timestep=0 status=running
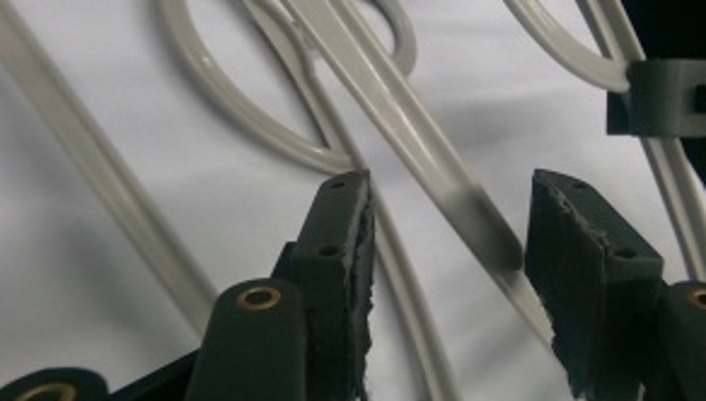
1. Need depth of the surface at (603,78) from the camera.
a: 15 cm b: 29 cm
a
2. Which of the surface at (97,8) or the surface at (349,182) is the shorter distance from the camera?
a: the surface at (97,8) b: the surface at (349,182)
b
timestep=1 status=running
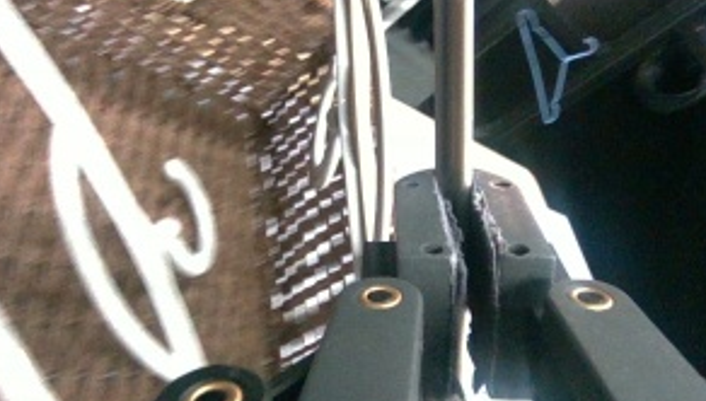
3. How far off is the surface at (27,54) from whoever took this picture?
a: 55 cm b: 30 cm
b
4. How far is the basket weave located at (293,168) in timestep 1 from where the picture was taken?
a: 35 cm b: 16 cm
a
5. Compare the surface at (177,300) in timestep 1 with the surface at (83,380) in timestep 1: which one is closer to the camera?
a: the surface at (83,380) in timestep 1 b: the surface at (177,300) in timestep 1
a
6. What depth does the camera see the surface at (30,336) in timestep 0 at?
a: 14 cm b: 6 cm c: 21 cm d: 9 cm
a
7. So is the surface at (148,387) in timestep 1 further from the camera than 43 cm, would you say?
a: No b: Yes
a
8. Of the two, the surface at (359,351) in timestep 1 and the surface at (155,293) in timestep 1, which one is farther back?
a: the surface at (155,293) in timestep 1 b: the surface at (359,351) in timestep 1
a
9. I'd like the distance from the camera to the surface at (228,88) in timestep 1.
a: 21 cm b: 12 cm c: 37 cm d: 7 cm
c
